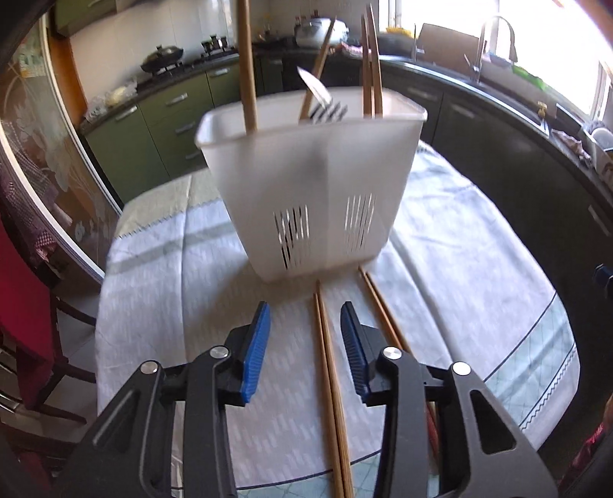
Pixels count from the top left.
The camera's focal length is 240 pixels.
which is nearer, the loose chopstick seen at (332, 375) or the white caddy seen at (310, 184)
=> white caddy
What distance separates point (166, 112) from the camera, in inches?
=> 43.4
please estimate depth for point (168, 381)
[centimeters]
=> 6.4
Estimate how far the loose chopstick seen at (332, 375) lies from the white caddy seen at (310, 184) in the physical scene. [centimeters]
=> 14.9
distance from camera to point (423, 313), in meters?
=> 0.203
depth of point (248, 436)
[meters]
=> 0.147
